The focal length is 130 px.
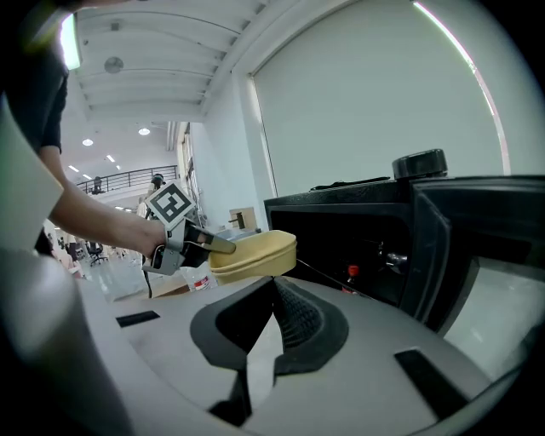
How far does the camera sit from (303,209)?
0.228 meters

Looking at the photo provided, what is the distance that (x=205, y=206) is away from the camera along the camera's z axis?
259.9 cm

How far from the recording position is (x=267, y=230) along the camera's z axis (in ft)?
3.971

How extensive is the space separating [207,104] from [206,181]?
136.1cm

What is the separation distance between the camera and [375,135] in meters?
0.569

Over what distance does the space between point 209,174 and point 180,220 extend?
2.180 meters

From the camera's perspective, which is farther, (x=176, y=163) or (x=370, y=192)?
(x=176, y=163)

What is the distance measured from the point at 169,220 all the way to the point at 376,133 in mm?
993

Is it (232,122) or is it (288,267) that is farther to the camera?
(232,122)

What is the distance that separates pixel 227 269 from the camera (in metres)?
0.181

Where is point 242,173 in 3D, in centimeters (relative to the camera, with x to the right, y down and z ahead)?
(-32.2, -42.8, 127.8)

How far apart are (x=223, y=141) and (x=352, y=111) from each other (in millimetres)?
1435

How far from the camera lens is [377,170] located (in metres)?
0.624

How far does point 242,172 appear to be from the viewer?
1.274 meters

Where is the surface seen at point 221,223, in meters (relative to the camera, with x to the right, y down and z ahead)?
(-0.851, 0.147, 2.038)

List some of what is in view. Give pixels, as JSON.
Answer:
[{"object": "container", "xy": [252, 255]}]

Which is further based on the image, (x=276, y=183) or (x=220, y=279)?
(x=276, y=183)

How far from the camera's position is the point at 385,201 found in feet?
0.344
